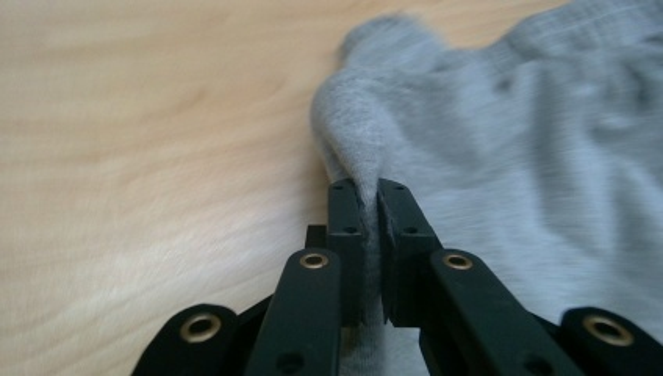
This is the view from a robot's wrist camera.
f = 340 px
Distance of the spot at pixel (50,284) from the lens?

0.122 metres

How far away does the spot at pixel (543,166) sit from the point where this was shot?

0.175 metres

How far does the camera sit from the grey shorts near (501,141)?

0.179 metres

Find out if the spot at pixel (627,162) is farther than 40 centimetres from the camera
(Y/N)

N

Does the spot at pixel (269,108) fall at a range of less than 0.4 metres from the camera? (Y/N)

Y

